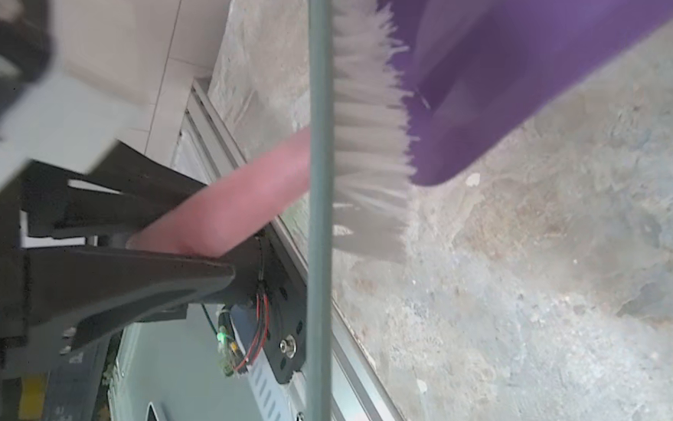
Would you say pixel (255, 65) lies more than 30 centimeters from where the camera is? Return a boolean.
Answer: True
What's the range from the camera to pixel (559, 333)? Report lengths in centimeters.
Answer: Maybe 23.3 centimeters.
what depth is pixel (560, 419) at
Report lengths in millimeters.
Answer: Around 229 millimeters.
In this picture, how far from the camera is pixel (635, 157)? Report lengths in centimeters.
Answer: Estimated at 21.4 centimeters.
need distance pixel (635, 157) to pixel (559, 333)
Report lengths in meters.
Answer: About 0.077 meters apart.
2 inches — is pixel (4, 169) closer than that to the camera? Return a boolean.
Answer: False
